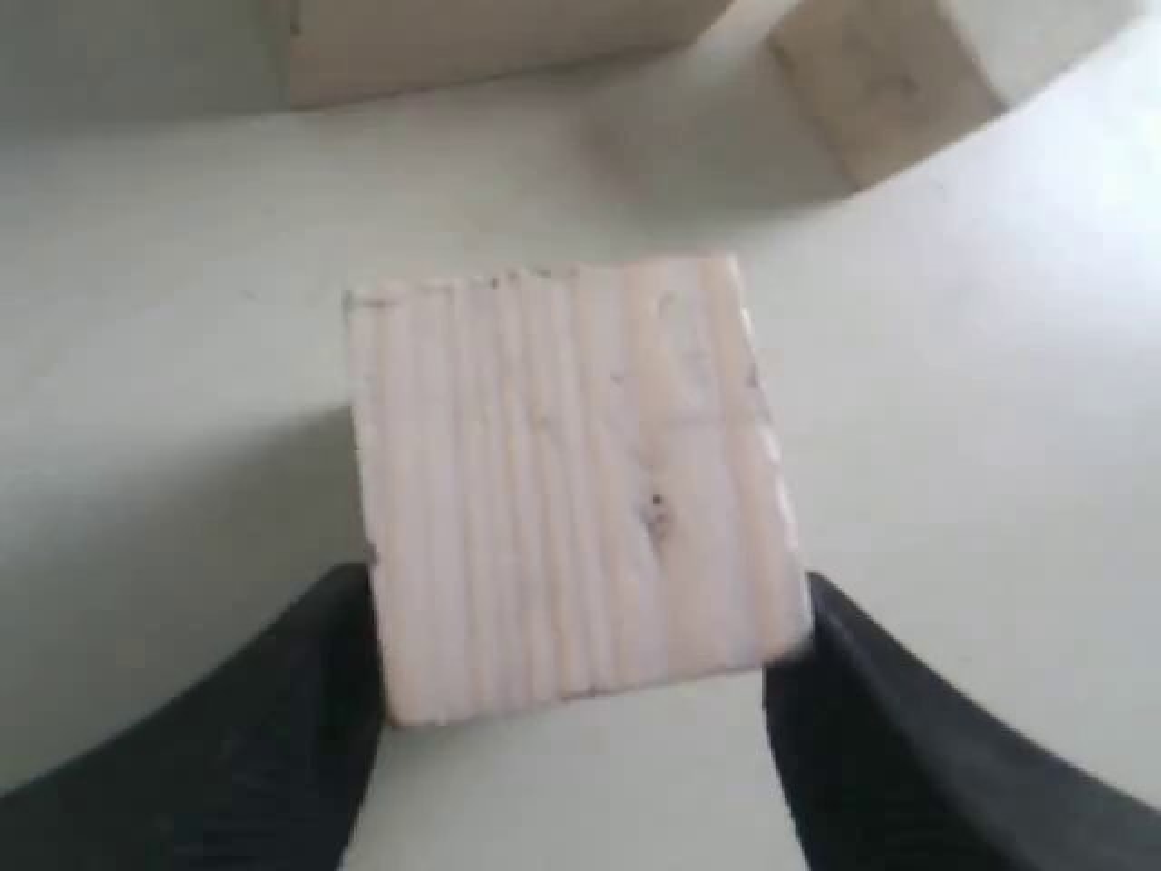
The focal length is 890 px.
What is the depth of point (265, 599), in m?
0.146
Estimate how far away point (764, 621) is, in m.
0.097
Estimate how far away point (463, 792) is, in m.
0.153
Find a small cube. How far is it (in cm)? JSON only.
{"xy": [577, 512], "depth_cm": 10.0}
